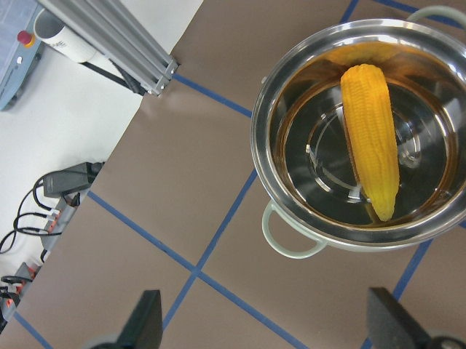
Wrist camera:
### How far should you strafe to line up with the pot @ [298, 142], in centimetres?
6.9 cm right.

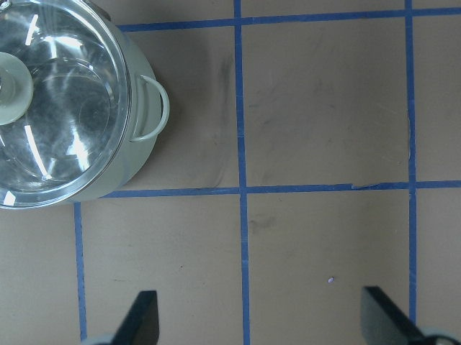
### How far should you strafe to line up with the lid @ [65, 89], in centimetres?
21.8 cm left.

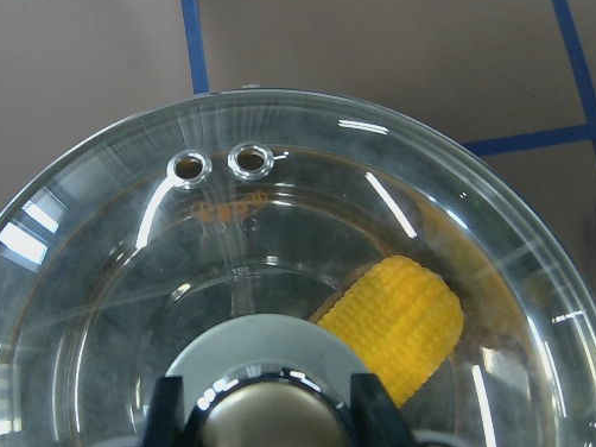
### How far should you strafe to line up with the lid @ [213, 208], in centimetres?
1.8 cm left.

